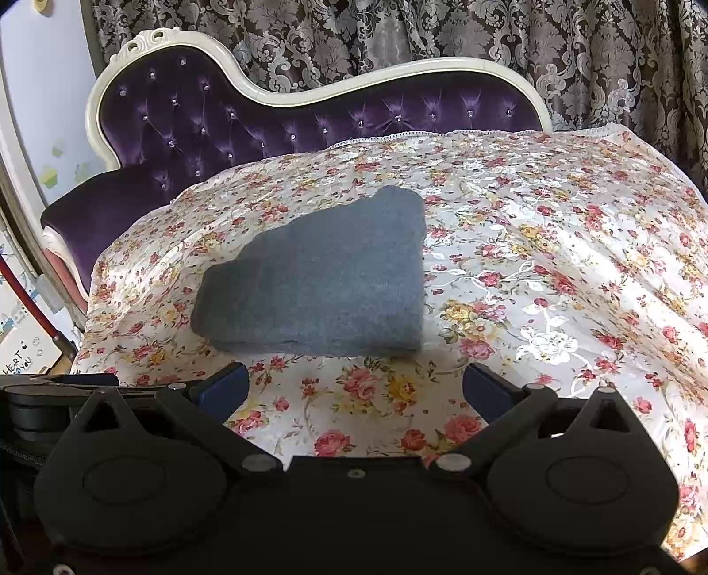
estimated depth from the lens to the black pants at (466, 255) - Not in this picture.
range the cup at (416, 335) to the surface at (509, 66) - Not in the image.
